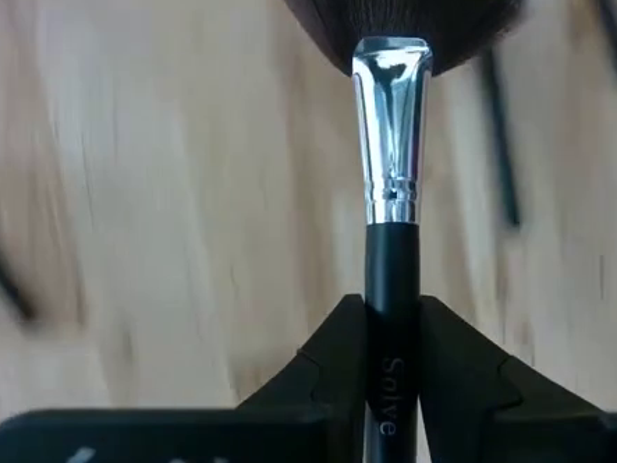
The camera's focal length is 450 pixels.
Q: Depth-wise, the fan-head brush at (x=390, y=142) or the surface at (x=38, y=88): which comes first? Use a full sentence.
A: Of the fan-head brush at (x=390, y=142) and the surface at (x=38, y=88), the lower depth value goes to the fan-head brush at (x=390, y=142).
